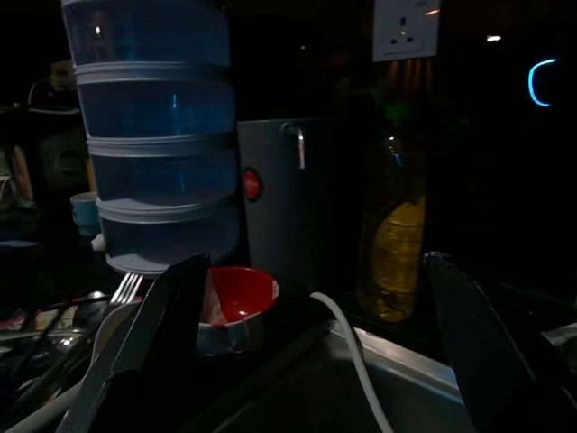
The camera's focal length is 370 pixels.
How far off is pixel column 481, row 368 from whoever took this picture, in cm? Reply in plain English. The distance between the lens and pixel column 481, row 368 is 7.8 cm.
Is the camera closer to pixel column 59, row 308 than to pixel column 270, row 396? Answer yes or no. No.
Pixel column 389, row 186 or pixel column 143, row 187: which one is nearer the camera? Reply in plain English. Between pixel column 389, row 186 and pixel column 143, row 187, the one more in the foreground is pixel column 389, row 186.
